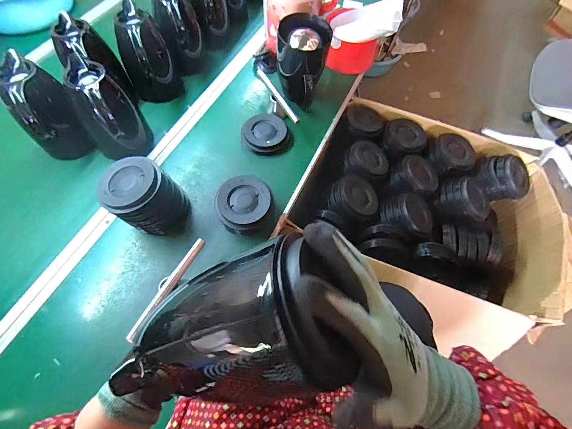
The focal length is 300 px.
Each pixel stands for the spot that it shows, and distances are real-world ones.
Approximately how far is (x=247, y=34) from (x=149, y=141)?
524 millimetres

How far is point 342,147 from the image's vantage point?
85.7 centimetres

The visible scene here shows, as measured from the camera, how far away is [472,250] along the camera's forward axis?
0.744 meters

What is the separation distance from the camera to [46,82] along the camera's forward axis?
62.4cm

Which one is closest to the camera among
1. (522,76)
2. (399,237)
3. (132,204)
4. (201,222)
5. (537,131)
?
(132,204)

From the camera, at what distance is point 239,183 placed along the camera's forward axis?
0.628 meters

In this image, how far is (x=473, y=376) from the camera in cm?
26.5

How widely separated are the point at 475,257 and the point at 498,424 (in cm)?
60.5

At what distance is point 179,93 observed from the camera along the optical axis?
0.836m

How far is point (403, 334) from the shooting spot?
236mm

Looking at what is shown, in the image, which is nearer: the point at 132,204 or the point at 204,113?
the point at 132,204

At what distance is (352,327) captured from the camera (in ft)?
0.652

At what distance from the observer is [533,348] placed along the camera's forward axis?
1.363m

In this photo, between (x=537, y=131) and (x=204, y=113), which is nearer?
(x=204, y=113)

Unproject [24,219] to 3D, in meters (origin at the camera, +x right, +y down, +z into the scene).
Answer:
(-0.569, 0.011, 0.642)

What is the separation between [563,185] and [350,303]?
2088mm

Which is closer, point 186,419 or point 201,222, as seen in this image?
point 186,419

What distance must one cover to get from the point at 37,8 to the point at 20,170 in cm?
61.2

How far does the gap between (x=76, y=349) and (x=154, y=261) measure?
0.638 feet

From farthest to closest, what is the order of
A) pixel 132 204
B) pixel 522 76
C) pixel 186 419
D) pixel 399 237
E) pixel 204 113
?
pixel 522 76 > pixel 204 113 > pixel 399 237 > pixel 132 204 > pixel 186 419

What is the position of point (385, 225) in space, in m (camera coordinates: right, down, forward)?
(0.250, 0.028, 0.747)

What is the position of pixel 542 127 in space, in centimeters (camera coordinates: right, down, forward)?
(150.1, -51.2, 171.6)

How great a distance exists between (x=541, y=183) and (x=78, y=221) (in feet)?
3.816
